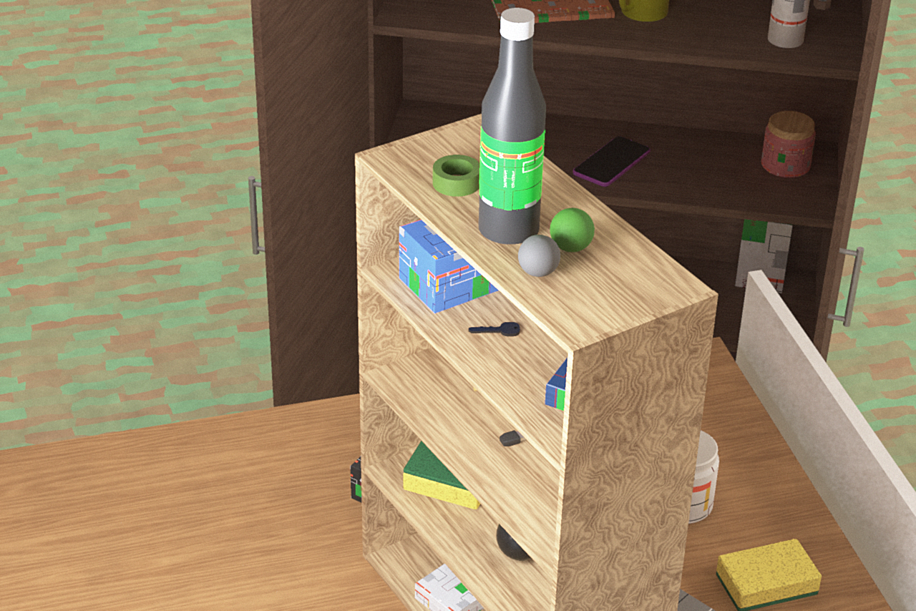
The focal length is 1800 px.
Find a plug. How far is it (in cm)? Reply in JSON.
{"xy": [511, 438], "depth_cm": 193.7}
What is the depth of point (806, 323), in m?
3.388
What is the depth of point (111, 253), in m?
4.068
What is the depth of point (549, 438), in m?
1.733
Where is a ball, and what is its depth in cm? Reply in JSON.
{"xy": [539, 255], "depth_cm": 167.3}
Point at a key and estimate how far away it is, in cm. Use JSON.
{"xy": [502, 329], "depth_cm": 186.3}
